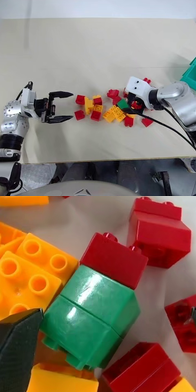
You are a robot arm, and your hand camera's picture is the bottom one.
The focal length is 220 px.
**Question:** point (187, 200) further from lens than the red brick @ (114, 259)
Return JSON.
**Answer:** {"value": true}

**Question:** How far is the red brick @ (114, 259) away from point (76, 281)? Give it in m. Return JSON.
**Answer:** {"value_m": 0.021}

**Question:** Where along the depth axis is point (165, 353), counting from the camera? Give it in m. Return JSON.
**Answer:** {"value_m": 0.104}

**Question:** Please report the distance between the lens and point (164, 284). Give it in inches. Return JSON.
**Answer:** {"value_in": 5.1}

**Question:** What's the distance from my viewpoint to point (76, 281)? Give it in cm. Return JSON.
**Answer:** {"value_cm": 10.1}

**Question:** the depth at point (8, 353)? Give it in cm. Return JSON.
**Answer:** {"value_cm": 6.8}

